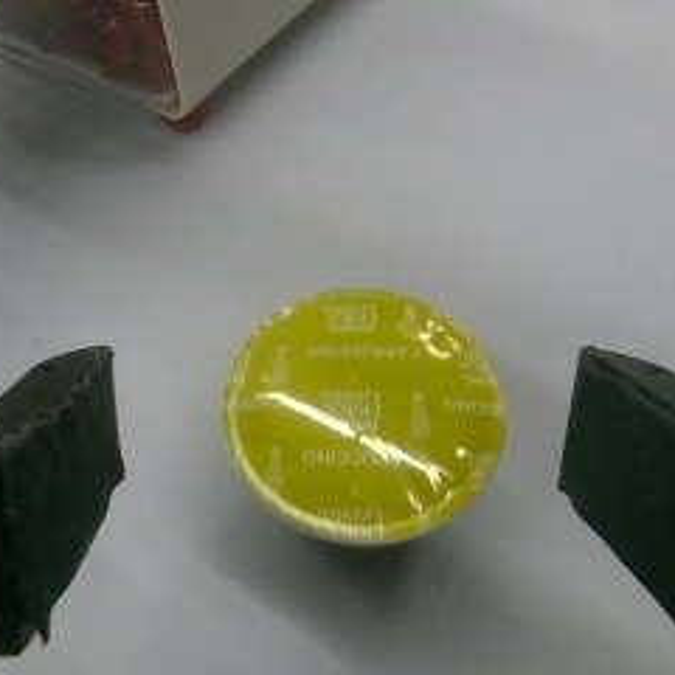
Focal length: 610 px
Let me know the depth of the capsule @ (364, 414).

12 cm

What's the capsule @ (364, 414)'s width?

6 cm

